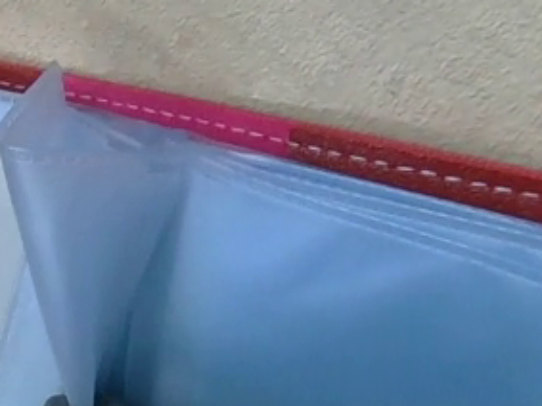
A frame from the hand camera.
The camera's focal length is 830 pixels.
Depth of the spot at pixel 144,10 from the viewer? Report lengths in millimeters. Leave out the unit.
127
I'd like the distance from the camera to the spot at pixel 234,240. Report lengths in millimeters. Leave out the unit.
121
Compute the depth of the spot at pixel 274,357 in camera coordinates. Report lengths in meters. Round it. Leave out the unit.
0.12
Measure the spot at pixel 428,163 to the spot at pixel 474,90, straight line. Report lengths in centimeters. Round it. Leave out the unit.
1
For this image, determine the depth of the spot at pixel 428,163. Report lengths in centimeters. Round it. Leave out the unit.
12
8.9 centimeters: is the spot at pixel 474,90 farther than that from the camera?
Yes
